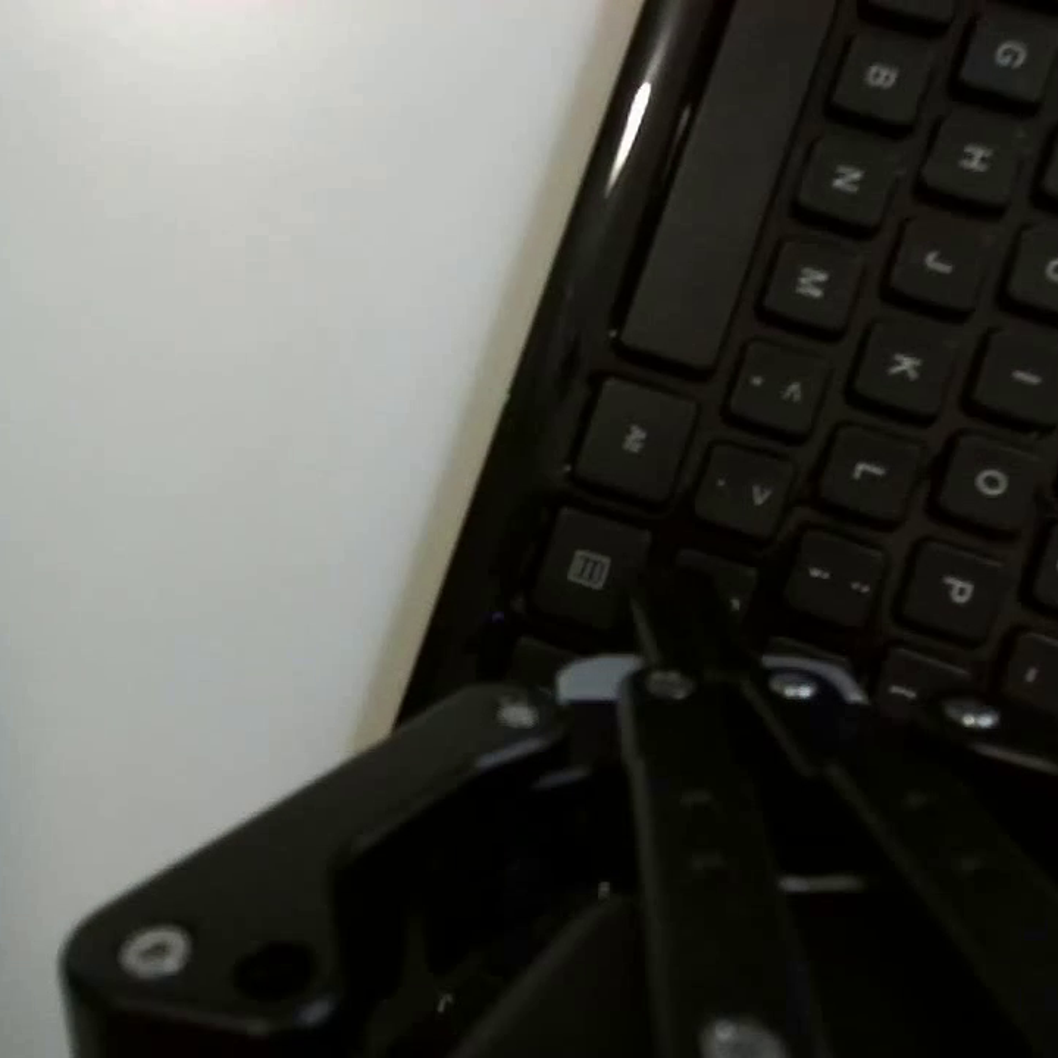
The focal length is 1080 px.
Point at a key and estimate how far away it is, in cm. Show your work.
Position in the image: (907, 368)
Edge pixels: (890, 414), (917, 328)
Size in pixels = √((917 − 890)² + (414 − 328)²) = 90 px
Actual size ≈ 1.5 cm
Depth = focal length × actual size / size in pixels = 1080 × 1.5 / 90 = 18.0 cm
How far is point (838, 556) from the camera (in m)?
0.18
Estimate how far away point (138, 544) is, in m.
0.20
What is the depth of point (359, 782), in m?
0.11
